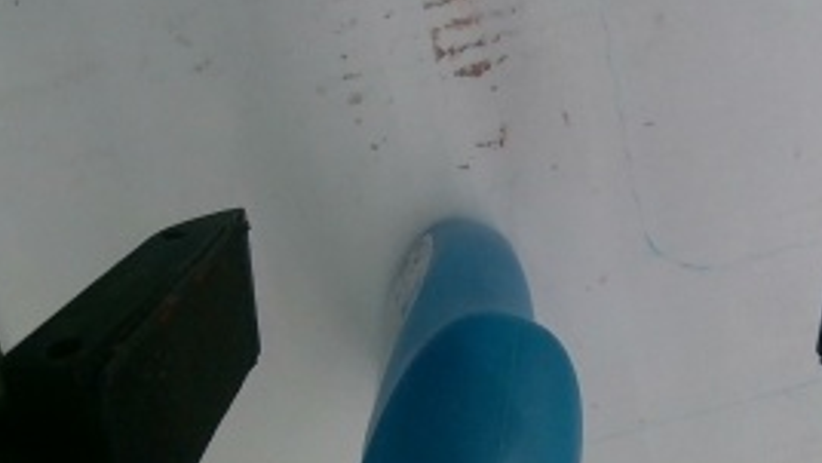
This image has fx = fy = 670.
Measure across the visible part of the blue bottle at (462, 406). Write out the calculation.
Real size ≈ 4.9 cm
Opposite edges: (383, 390), (581, 431)
Apparent size = √((581 − 383)² + (431 − 390)²) = 202 px
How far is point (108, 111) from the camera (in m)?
0.289
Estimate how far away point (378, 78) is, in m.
0.297
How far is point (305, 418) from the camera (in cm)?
31.7
